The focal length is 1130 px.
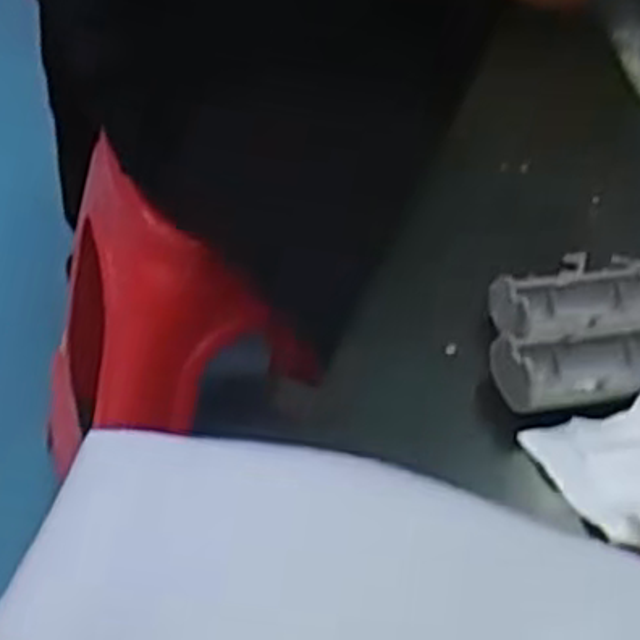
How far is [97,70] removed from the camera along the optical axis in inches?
51.75

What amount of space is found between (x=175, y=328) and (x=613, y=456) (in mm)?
670

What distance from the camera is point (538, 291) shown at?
46.0 cm

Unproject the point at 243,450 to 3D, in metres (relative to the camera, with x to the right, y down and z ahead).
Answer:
(-0.025, 0.043, 0.372)

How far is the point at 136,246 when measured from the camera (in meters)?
1.027

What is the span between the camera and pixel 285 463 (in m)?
0.366

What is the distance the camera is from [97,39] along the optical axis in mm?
1273

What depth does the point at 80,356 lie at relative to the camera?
4.438 feet

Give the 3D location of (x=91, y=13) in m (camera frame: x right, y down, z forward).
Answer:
(-0.249, -0.332, 1.240)

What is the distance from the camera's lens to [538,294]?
1.508 feet

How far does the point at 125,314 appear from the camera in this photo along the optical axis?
1.056 metres

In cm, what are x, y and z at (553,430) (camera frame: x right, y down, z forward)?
(8.2, 3.9, 40.3)

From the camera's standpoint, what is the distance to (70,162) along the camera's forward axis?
1.433 meters
